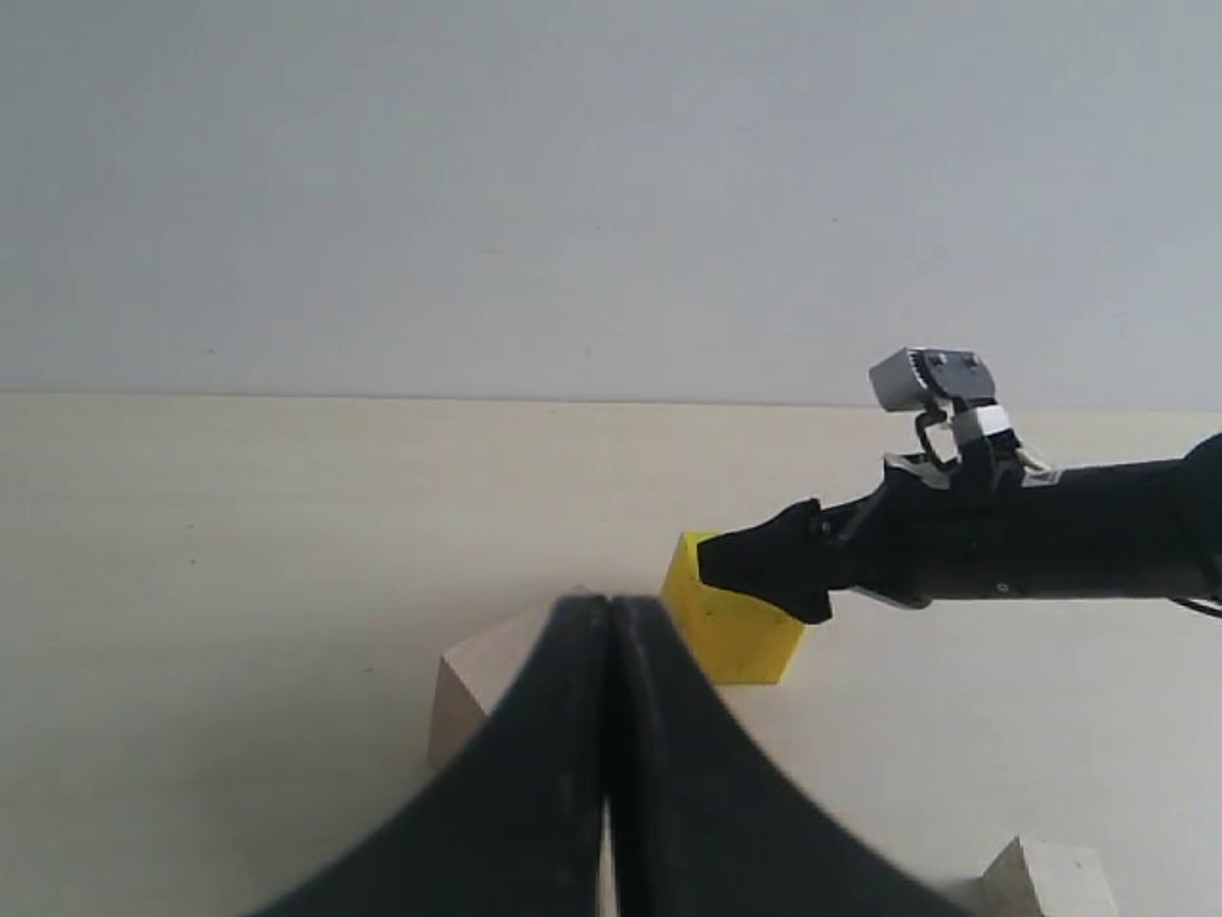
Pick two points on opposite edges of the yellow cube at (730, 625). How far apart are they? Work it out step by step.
Physical size ≈ 9.1 cm
Opposite edges: (670, 563), (780, 677)
Size in the image = √((780 - 670)² + (677 - 563)²) = 158 px
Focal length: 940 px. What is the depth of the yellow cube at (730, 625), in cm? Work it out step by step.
Depth = focal length · physical size / size in the image = 940 · 9.1 / 158 = 54.1 cm
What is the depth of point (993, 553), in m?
0.365
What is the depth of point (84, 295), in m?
0.571
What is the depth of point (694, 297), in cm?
67.3
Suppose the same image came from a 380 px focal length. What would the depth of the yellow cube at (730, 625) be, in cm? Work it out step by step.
Depth = focal length · physical size / size in the image = 380 · 9.1 / 158 = 21.9 cm
